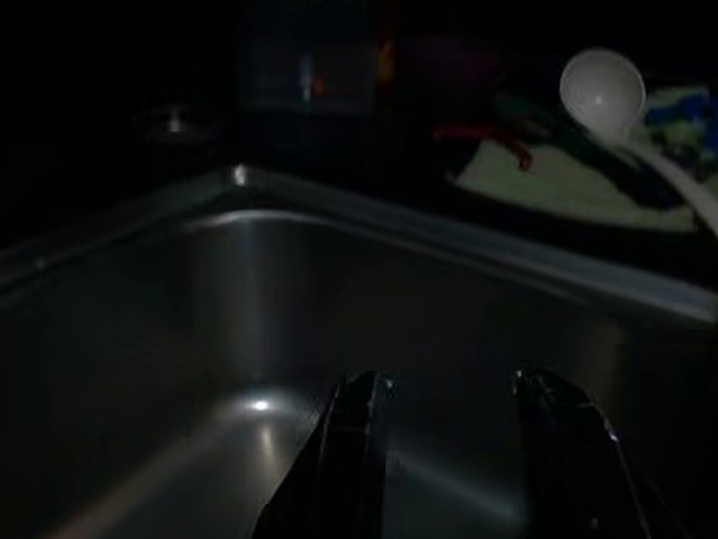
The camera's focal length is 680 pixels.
Q1. Less than 30 centimeters between the lens and pixel (657, 291)?
A: Yes B: No
A1. B

Q2. I need to know: is pixel (629, 145) over 23 centimeters from the camera?
A: No B: Yes
A2. B

Q3. Camera distance of pixel (434, 503)?
A: 46.7 centimeters B: 21.7 centimeters C: 100.4 centimeters D: 215.9 centimeters
A3. A

Q4. How far from pixel (251, 449) is pixel (147, 435)?
A: 4.4 centimeters B: 7.9 centimeters
A4. B

Q5. Pixel (251, 449) is less than 30 centimeters from camera, true?
A: No B: Yes
A5. A

